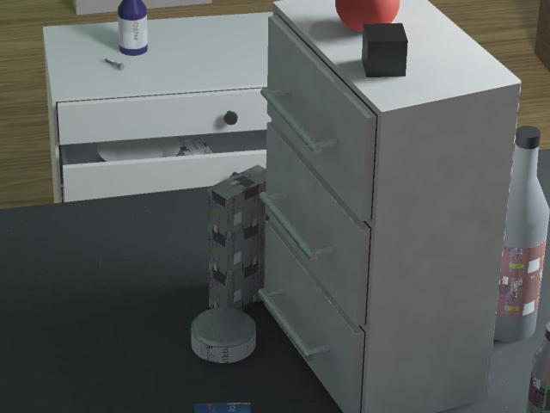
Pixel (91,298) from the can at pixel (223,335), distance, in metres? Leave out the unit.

0.23

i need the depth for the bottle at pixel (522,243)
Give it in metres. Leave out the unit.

2.16

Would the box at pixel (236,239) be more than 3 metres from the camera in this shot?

No.

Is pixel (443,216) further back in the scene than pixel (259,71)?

No.

